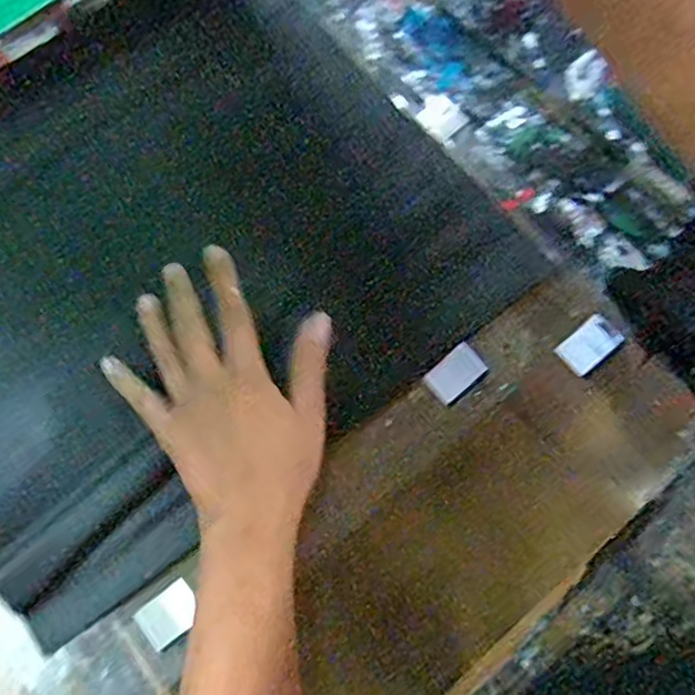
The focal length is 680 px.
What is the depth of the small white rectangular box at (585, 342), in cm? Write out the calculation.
Endpoints: (567, 366), (612, 325)
Physical size ≈ 4.5 cm
Size in pixels = √((612 − 567)² + (366 − 325)²) = 61 px
Depth = focal length × physical size ÷ size in pixels = 680 × 4.5 ÷ 61 = 50.2 cm
